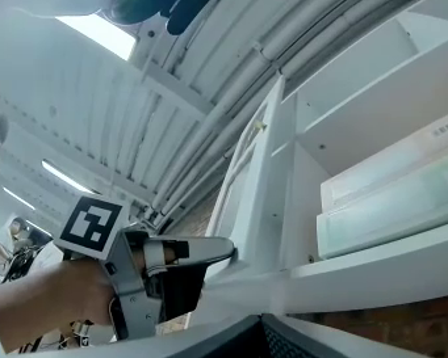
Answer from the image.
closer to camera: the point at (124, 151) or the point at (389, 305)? The point at (389, 305)
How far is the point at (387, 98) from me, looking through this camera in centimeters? 29.9 cm
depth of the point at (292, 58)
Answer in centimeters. 109.5 cm
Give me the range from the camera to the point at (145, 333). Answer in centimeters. 15.3 cm
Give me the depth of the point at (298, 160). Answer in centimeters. 39.1 cm
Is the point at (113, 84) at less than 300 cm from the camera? Yep
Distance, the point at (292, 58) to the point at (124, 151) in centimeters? 226.5 cm
